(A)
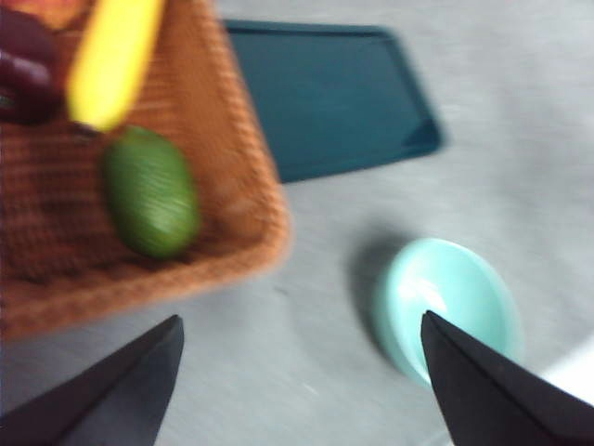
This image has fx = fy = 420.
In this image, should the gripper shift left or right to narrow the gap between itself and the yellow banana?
left
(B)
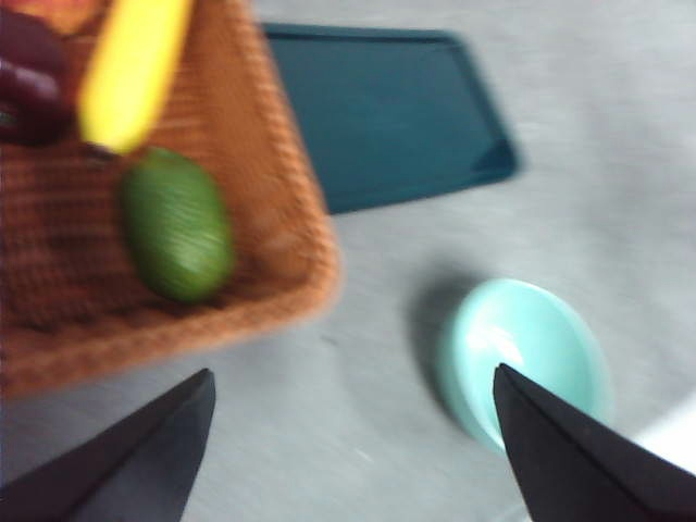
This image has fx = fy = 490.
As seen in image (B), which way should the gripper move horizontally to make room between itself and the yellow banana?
right
